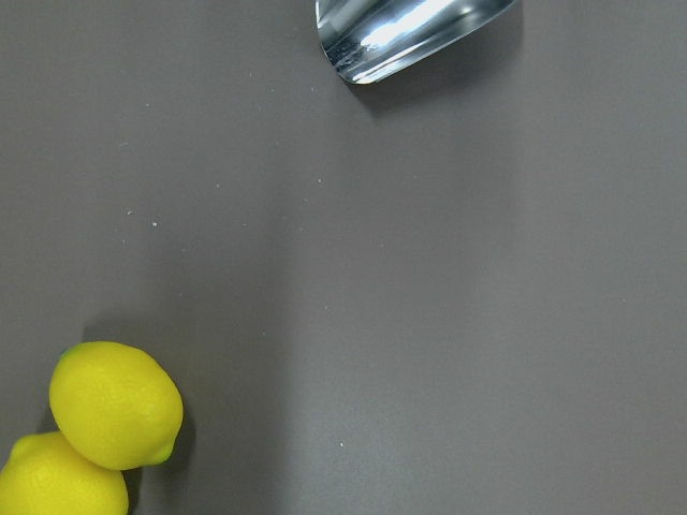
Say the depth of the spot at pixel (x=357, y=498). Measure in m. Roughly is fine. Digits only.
0.34
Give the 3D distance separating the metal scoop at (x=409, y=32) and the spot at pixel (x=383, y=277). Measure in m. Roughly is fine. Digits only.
0.16
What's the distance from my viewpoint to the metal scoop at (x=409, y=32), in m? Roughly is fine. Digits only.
0.32
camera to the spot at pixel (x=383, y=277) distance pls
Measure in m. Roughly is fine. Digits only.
0.34
